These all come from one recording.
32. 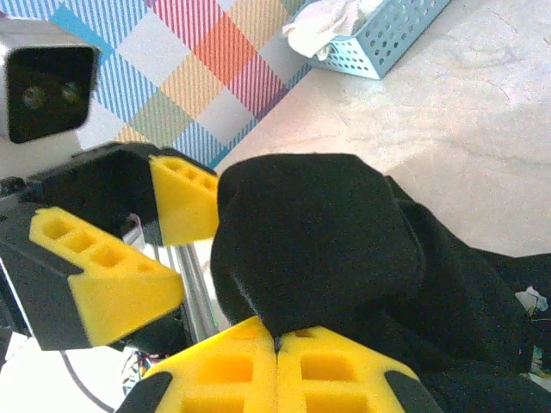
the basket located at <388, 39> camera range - 0.45 meters
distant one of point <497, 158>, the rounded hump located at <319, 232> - point <497, 158>
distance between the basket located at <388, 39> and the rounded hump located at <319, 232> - 0.44 meters
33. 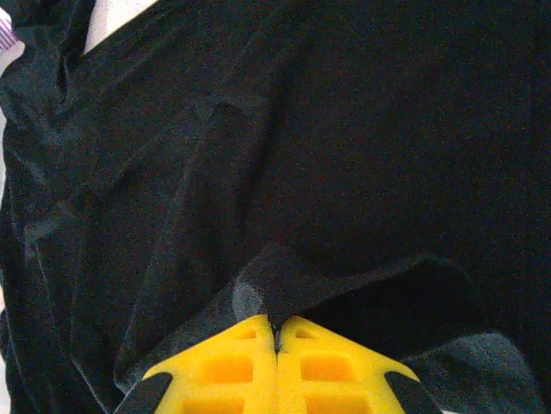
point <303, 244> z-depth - 0.22 meters
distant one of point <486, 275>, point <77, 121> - point <77, 121>
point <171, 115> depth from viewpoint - 0.31 meters
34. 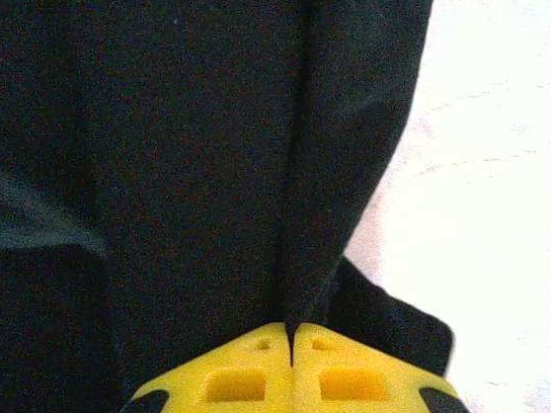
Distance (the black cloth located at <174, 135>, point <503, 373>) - 0.16 meters
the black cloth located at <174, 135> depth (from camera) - 0.13 meters
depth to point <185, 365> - 0.07 meters
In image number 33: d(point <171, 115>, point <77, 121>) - 0.15 meters
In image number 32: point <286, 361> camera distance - 0.07 meters
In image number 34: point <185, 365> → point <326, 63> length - 0.12 meters
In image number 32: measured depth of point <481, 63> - 0.39 meters
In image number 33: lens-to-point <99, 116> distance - 0.36 meters
